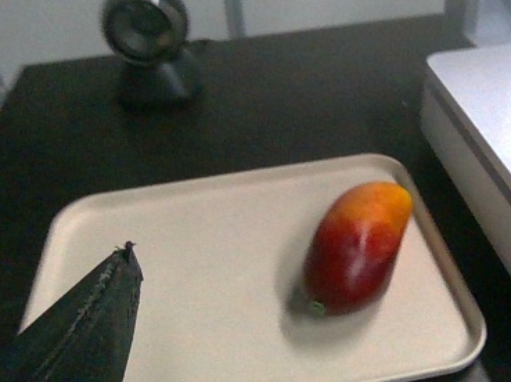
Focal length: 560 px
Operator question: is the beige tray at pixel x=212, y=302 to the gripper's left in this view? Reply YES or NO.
YES
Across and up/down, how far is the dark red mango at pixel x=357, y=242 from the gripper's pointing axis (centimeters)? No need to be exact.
right by 2cm and down by 17cm
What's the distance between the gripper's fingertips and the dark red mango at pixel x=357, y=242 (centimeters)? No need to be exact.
26cm
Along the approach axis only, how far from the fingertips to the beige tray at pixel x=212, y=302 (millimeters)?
209mm
